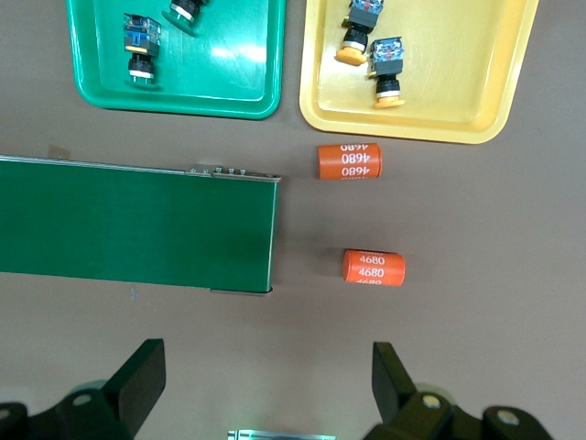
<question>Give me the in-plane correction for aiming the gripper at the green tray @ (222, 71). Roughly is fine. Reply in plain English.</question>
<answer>Jog 8 centimetres left and 22 centimetres up.</answer>
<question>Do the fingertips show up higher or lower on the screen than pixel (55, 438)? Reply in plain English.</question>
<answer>In the shot, the fingertips appear higher than pixel (55, 438).</answer>
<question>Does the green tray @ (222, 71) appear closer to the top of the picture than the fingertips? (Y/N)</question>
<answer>Y.</answer>
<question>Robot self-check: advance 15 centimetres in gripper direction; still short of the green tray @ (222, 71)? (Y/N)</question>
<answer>Y.</answer>
